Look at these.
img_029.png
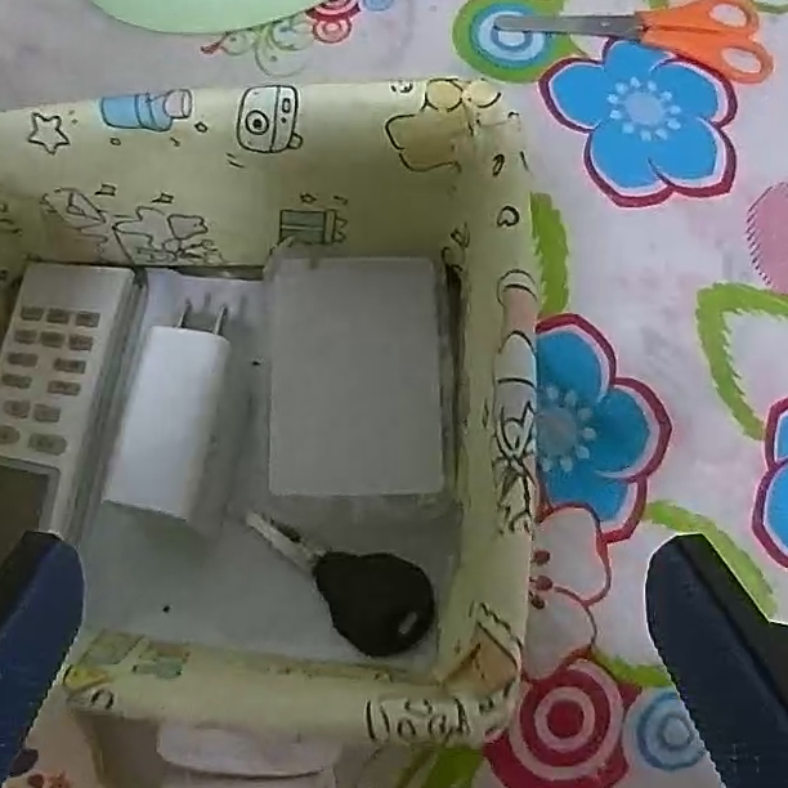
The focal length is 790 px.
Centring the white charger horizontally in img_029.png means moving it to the right.
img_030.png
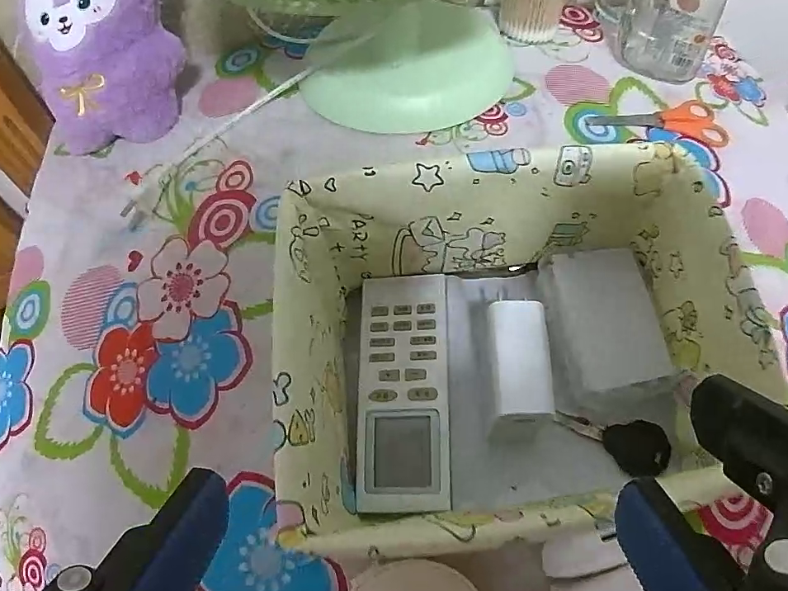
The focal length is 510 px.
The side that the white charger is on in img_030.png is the right.
